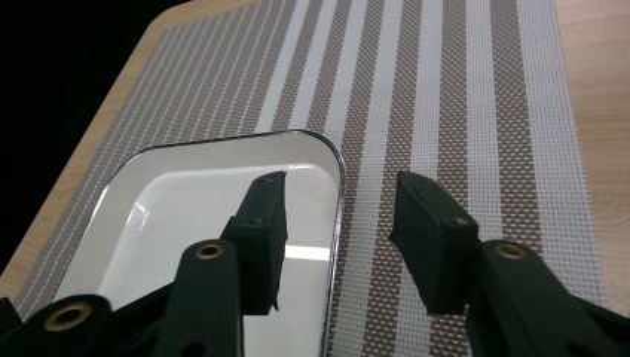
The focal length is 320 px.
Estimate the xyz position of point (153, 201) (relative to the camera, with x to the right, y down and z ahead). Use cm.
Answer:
(-9.8, 1.4, 19.6)

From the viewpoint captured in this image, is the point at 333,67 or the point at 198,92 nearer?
the point at 333,67

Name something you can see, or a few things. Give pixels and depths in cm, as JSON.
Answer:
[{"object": "tray", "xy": [193, 201], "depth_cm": 18.2}]

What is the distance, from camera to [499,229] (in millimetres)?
115

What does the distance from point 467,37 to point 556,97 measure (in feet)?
0.174

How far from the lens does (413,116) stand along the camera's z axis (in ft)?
0.496

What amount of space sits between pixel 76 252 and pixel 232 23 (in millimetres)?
197

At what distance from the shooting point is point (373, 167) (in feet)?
0.482

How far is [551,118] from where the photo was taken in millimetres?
126

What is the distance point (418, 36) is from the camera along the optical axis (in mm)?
173

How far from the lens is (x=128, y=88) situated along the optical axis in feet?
0.917

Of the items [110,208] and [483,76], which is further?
[110,208]

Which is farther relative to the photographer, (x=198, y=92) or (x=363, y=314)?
(x=198, y=92)

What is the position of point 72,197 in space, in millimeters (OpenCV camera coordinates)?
(-179, 14, 236)

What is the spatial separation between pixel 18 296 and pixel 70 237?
0.046 m

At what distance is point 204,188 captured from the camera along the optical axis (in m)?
0.184

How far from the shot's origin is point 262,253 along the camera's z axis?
2.82 inches

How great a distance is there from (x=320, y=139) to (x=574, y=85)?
0.344 ft
